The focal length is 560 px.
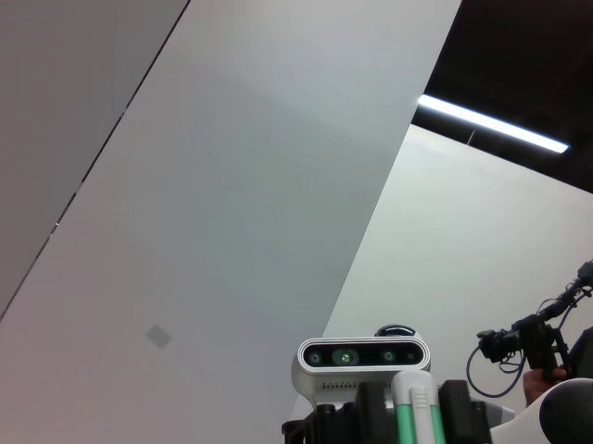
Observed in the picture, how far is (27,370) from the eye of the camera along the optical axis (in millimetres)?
726

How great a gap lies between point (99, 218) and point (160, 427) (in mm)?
291

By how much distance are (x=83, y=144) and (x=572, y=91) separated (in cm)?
313.6

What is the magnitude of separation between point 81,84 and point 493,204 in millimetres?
2926

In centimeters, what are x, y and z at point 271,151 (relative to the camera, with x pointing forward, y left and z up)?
(82.4, 2.6, 10.8)

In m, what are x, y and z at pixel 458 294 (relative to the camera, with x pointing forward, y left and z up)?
(3.085, -0.915, -0.383)

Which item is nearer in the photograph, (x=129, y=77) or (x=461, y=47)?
(x=129, y=77)

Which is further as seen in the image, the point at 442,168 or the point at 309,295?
the point at 442,168

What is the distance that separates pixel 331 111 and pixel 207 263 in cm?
29.3

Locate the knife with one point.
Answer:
(412, 418)

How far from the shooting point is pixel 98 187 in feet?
2.610

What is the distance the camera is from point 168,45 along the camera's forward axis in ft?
2.822

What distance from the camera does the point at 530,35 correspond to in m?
2.983

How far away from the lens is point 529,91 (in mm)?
3360

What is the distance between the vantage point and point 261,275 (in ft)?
2.543

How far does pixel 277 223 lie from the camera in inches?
31.32

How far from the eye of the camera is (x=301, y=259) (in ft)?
2.571
